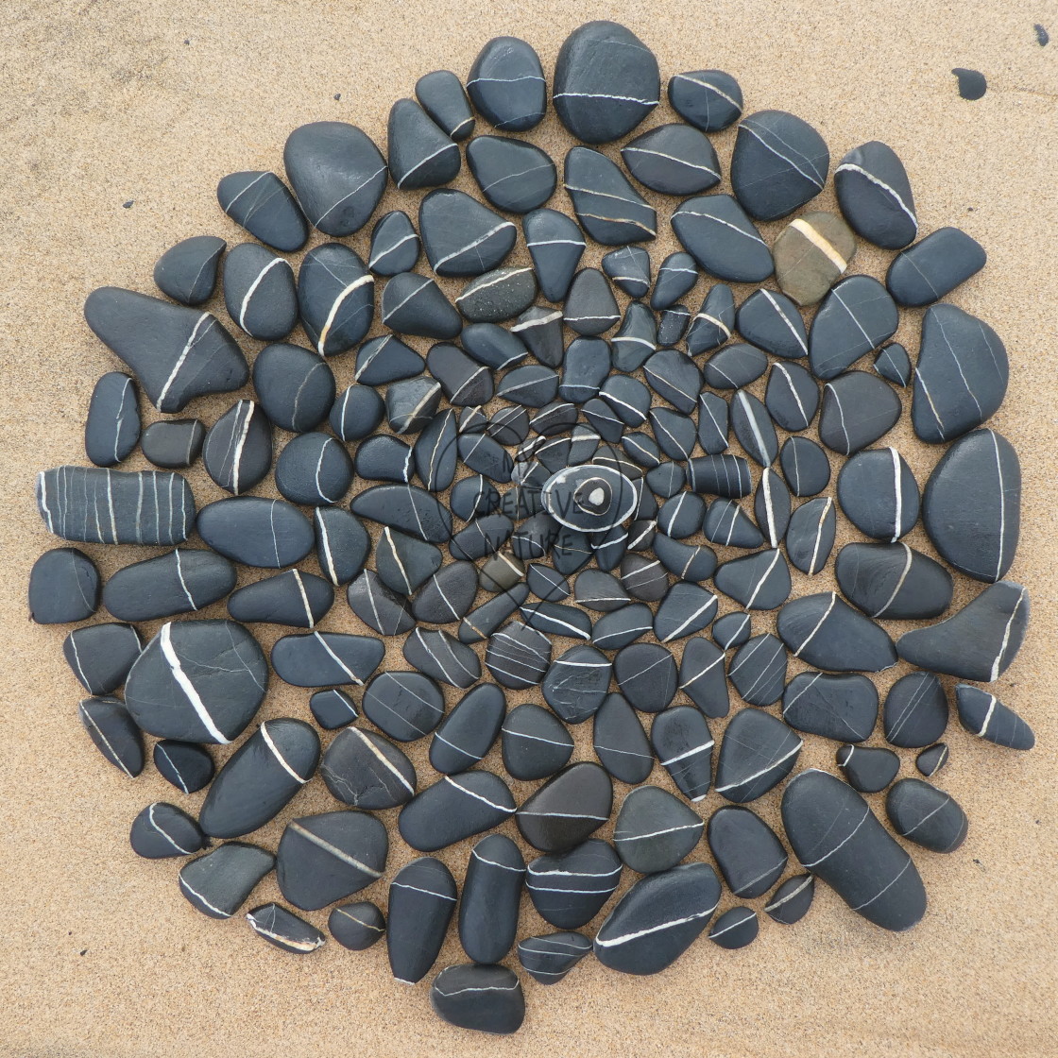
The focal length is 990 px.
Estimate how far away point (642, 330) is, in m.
0.77
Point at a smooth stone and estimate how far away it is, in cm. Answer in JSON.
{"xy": [167, 346], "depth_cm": 76.0}
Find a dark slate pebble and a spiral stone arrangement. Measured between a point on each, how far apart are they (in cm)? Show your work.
Dark slate pebble: pixel (852, 849), depth ~ 75.6 cm
Spiral stone arrangement: pixel (548, 534), depth ~ 76.9 cm
Gap in the image plane ~ 33.6 cm
Depth gap = 76.9 - 75.6 = 1.3 cm
Total distance = sqrt(gap in the image plane**2 + depth gap**2) = sqrt(33.6**2 + 1.3**2) = 33.6 cm
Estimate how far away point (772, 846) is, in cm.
76.2
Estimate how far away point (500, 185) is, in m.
0.77
